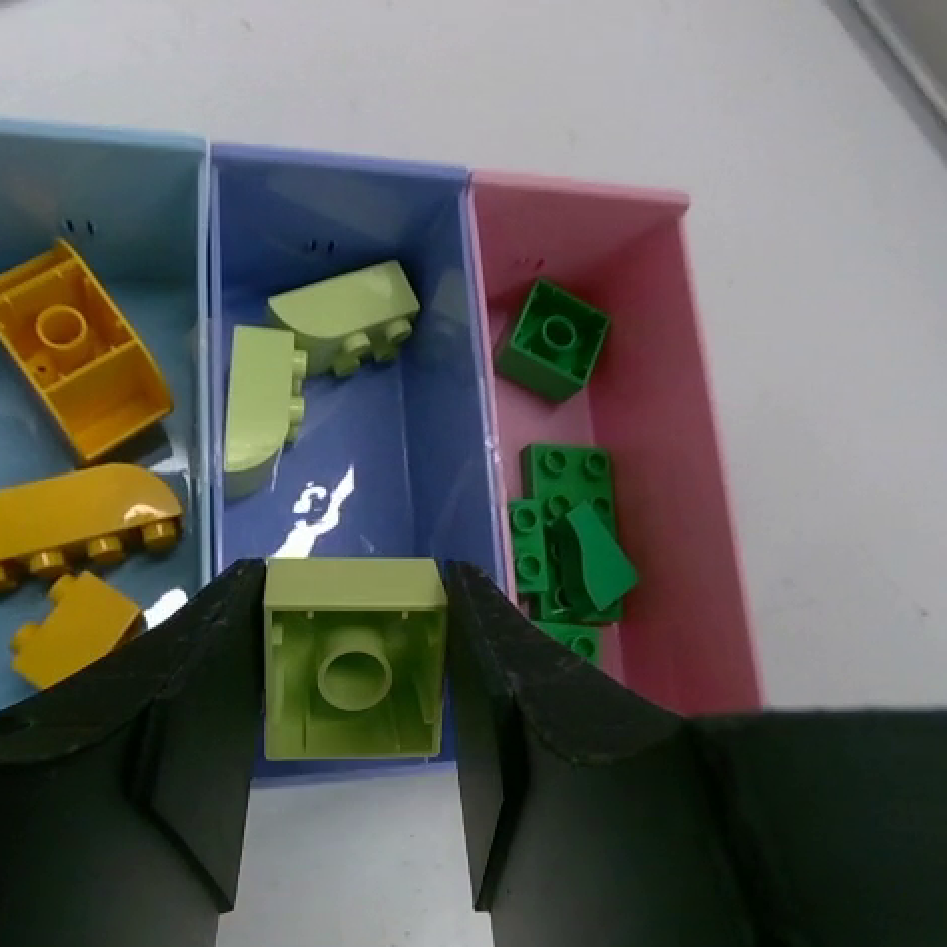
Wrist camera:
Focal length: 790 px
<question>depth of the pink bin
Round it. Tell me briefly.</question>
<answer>Maybe 26 cm.</answer>
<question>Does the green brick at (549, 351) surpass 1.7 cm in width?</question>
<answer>yes</answer>
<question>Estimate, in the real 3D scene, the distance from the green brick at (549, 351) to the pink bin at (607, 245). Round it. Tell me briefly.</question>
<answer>Somewhere around 4 cm.</answer>
